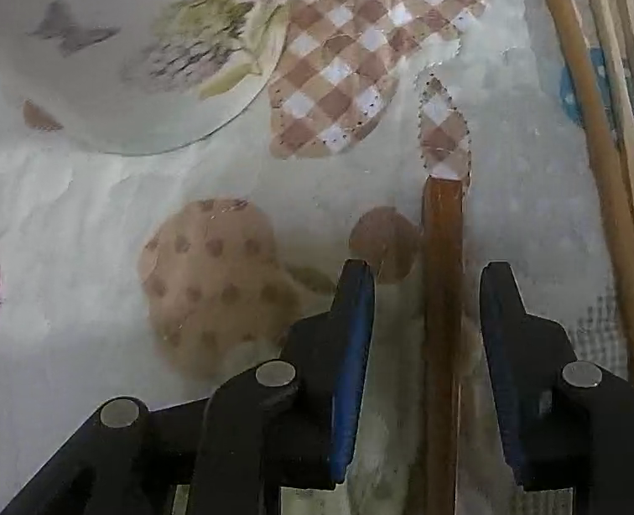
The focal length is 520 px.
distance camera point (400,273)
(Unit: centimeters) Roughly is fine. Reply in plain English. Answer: In this image, the depth of point (400,273) is roughly 14cm.
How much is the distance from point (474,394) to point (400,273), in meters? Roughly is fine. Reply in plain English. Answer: Between point (474,394) and point (400,273), the distance is 0.04m.
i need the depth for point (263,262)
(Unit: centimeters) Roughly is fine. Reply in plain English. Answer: From the lens, point (263,262) is about 14cm away.
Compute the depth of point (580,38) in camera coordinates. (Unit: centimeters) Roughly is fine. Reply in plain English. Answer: Point (580,38) lies at roughly 15cm from the camera.
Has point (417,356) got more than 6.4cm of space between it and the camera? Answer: Yes.
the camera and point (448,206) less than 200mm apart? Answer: Yes.
